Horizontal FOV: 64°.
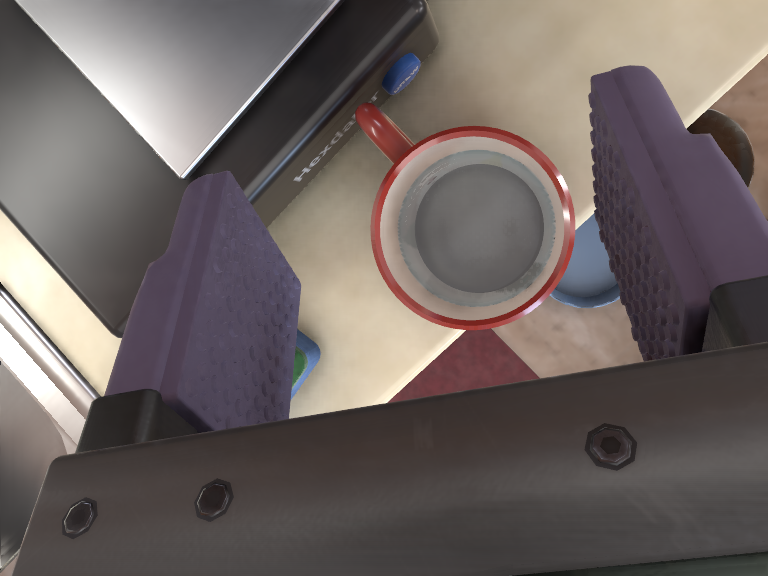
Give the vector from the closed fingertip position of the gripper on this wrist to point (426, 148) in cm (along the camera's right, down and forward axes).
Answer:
(0.9, -3.5, 11.2)

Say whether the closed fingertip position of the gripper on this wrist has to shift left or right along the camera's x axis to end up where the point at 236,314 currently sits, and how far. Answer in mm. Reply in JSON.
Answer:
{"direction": "left", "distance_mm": 35}

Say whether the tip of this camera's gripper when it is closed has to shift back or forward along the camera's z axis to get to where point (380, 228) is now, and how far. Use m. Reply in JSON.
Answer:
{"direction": "forward", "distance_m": 0.120}

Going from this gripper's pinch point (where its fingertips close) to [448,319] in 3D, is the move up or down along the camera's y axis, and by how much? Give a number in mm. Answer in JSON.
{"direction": "down", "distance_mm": 32}

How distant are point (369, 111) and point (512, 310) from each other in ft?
0.34

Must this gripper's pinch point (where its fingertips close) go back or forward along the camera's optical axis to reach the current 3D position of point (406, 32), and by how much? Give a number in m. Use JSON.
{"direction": "forward", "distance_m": 0.148}

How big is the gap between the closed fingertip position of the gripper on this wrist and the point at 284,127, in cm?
17.7

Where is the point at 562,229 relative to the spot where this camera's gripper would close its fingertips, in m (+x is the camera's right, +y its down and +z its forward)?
(0.062, -0.004, 0.111)

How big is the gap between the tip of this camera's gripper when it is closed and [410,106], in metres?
0.22

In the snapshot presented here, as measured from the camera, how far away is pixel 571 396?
64 mm

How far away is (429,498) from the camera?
6.2cm

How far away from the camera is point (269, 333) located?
0.409ft

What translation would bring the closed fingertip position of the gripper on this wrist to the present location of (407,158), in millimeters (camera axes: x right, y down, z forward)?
(1, -32, 113)

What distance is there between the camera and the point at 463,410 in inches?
2.64

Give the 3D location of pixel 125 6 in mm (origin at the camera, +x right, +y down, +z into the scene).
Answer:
(-123, -134, 293)

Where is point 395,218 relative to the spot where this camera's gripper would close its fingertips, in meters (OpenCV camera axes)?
(-0.003, -0.012, 0.147)

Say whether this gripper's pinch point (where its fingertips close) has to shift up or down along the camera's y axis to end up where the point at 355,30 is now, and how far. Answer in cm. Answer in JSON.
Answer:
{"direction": "up", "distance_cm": 9.7}

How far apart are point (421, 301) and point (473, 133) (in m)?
0.07

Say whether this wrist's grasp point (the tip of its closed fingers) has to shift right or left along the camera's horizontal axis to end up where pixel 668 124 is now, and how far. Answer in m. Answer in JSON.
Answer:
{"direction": "right", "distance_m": 0.036}

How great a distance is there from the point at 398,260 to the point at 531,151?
0.07 meters
